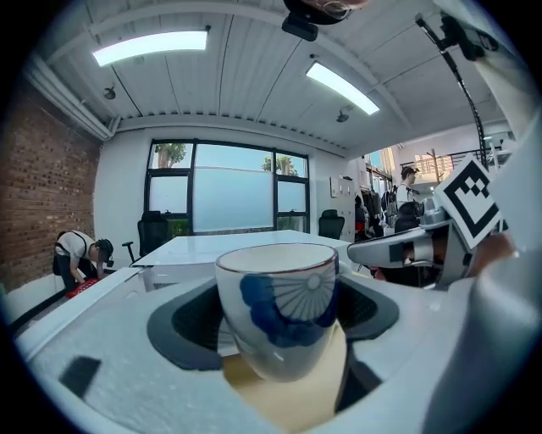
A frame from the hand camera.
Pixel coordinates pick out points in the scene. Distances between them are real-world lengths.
The spot at pixel x=212, y=174 and the spot at pixel x=223, y=152 sit about 0.53 m from each other.
The estimated depth of the spot at pixel x=266, y=227 from the camera is 2.73 m.
The spot at pixel x=185, y=144 is at a depth of 2.09 m.
The spot at pixel x=239, y=127 sits 2.10 m from the camera.
